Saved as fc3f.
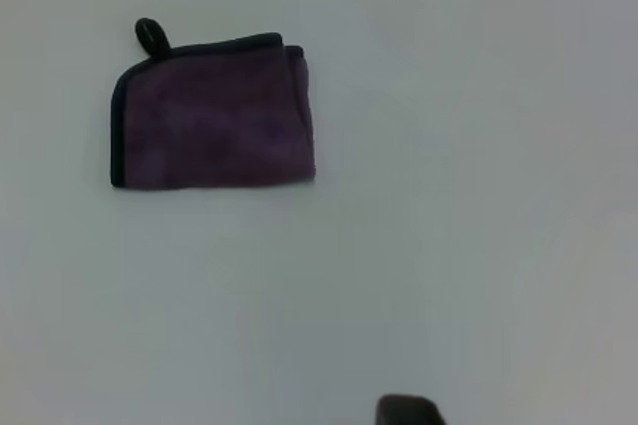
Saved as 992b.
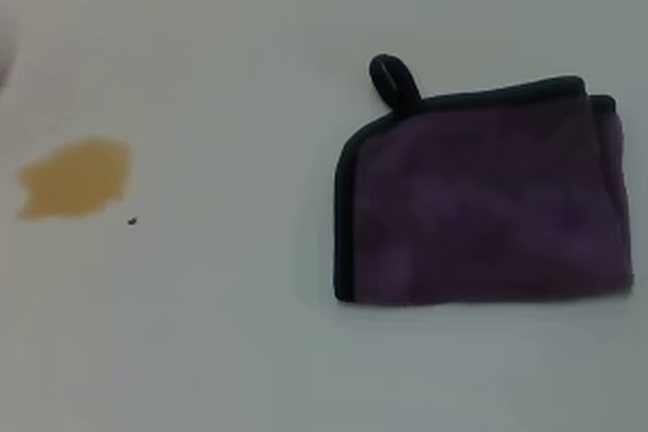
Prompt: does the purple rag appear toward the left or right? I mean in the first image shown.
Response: left

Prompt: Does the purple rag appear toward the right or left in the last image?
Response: right

